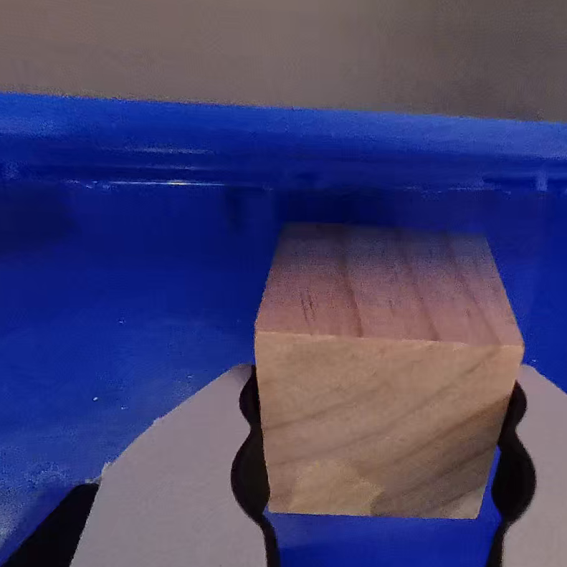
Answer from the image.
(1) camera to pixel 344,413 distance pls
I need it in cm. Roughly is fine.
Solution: 11 cm.
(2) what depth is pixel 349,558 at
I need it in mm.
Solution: 209 mm.
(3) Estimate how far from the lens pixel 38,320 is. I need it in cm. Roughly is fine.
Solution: 18 cm.
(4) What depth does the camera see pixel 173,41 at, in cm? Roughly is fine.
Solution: 17 cm.
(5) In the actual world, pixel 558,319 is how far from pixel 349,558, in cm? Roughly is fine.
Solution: 12 cm.
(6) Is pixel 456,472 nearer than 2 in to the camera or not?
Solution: No.
